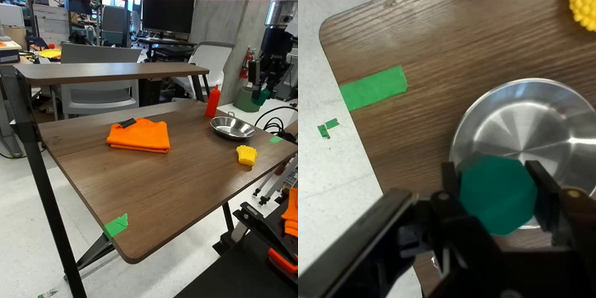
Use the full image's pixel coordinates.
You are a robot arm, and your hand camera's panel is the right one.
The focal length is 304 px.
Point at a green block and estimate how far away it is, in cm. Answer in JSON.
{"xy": [498, 195], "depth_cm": 15.5}
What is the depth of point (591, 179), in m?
0.268
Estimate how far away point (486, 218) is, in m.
0.154
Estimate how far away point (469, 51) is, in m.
0.270
